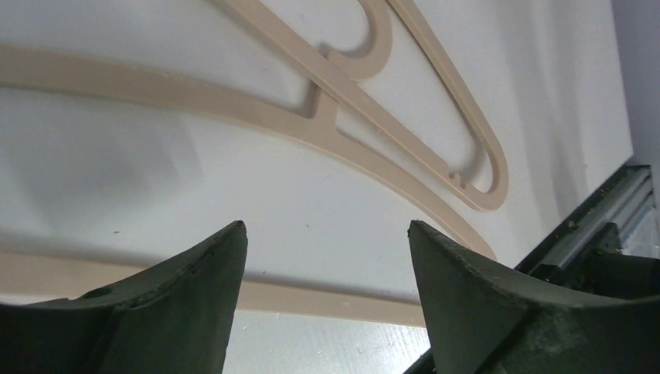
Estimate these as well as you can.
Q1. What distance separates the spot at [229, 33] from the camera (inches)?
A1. 7.1 in

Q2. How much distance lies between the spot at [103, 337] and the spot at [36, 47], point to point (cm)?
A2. 14.2 cm

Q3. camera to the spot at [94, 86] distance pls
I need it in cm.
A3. 14.6 cm

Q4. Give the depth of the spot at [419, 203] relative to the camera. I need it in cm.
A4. 25.9 cm

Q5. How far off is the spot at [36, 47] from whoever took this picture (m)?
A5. 0.136 m

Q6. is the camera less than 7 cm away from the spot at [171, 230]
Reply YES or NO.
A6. NO

